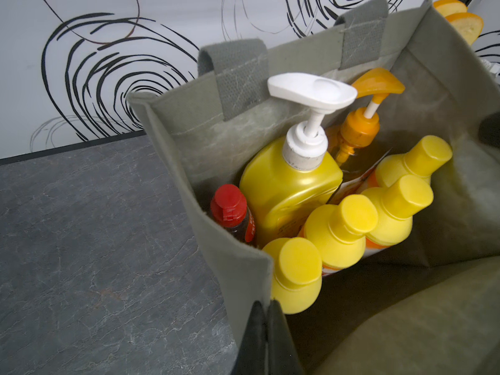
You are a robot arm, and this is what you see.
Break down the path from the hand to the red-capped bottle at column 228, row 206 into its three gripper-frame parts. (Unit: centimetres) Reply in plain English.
The move that takes the tool tip to the red-capped bottle at column 228, row 206, in its own frame, is 2.8 centimeters left, 0.4 centimeters up and 7.7 centimeters forward.
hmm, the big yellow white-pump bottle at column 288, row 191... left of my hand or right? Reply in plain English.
From the hand's current position, the big yellow white-pump bottle at column 288, row 191 is to the right.
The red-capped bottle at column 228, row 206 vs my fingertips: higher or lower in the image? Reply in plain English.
The red-capped bottle at column 228, row 206 is higher in the image.
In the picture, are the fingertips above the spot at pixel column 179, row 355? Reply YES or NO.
YES.
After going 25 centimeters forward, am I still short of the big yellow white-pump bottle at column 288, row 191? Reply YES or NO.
NO
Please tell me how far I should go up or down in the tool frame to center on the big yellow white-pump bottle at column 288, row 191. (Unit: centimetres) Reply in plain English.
To line the gripper up with the big yellow white-pump bottle at column 288, row 191 in its own frame, it must move 0.4 centimeters up.
